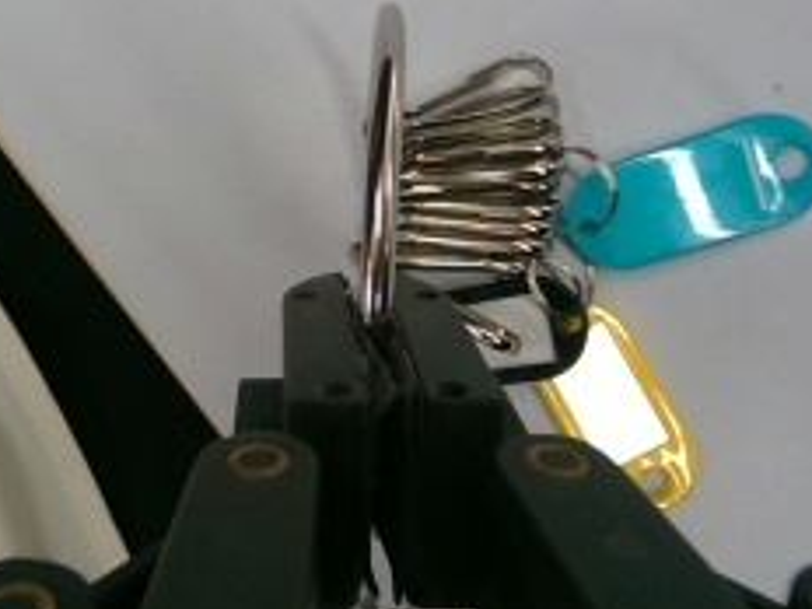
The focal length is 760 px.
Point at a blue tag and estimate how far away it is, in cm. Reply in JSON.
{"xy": [691, 190], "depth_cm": 14.9}
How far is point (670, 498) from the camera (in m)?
0.162
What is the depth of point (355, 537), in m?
0.081
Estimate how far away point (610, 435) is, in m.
0.162
